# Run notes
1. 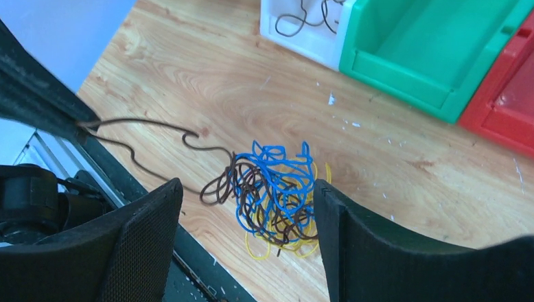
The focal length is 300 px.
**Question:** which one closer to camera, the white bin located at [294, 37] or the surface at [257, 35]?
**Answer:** the white bin located at [294, 37]

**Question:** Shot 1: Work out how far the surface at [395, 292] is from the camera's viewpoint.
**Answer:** about 6.1 centimeters

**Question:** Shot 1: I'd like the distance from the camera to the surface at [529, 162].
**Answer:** about 24.6 centimeters

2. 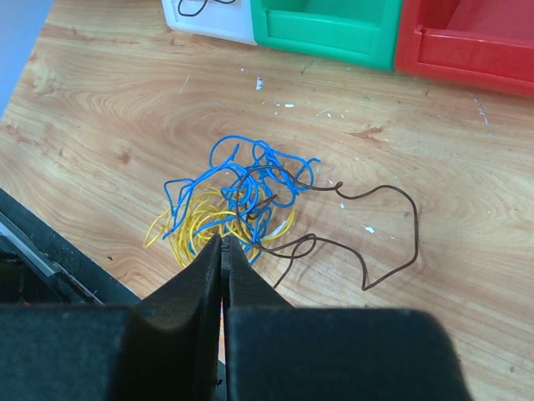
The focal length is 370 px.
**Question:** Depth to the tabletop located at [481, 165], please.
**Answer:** about 23.9 centimeters

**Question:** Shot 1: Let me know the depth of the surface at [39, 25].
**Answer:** about 51.3 centimeters

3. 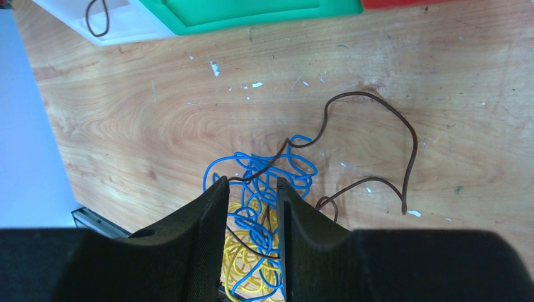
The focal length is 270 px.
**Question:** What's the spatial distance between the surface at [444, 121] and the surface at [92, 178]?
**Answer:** about 50.4 centimeters

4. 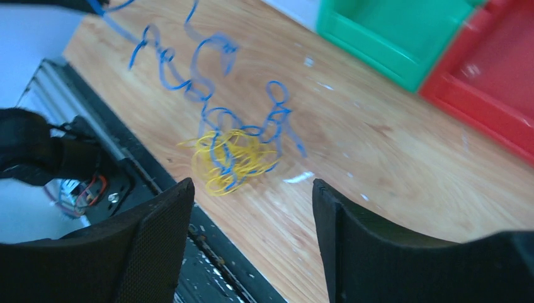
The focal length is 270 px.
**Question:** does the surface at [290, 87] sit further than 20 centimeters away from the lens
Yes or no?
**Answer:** yes

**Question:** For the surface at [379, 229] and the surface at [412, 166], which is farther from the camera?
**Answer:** the surface at [412, 166]

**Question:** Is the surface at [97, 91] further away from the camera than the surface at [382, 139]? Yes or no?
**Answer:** yes

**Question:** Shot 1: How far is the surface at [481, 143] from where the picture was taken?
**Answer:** about 26.3 centimeters

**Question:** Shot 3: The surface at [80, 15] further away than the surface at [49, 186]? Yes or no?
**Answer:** no

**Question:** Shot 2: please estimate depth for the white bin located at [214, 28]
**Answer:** about 33.3 centimeters

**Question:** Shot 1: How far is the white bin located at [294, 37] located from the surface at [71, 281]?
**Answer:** about 32.6 centimeters

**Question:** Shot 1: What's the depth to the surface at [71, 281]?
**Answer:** about 6.0 centimeters

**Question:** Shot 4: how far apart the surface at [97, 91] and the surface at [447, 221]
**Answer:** about 54.9 centimeters

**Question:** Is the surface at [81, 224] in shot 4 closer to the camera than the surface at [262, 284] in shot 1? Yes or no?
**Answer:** no

